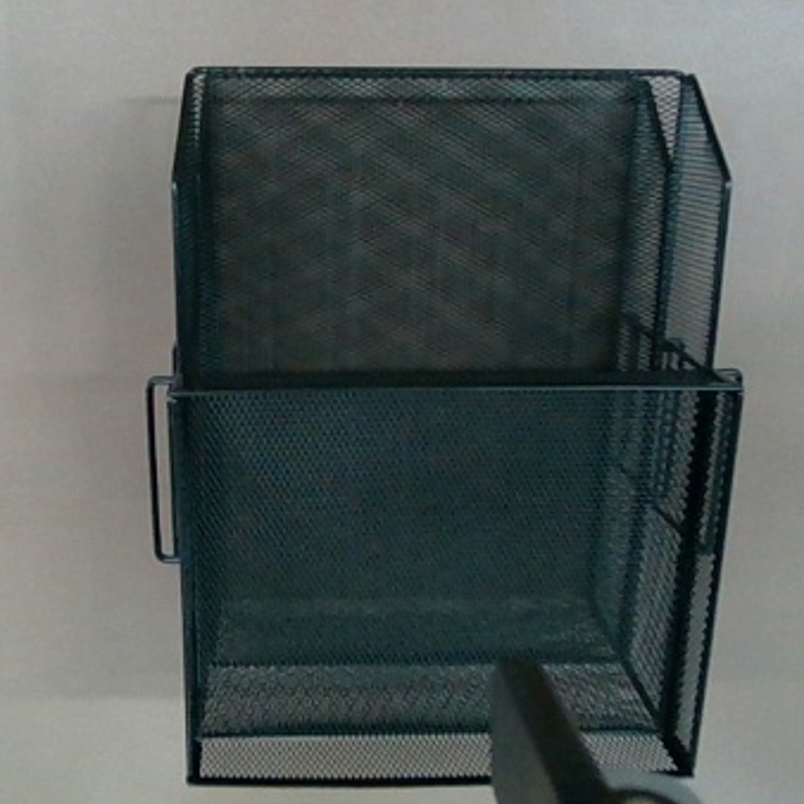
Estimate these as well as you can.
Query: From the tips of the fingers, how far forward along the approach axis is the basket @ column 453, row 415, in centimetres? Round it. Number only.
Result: 38
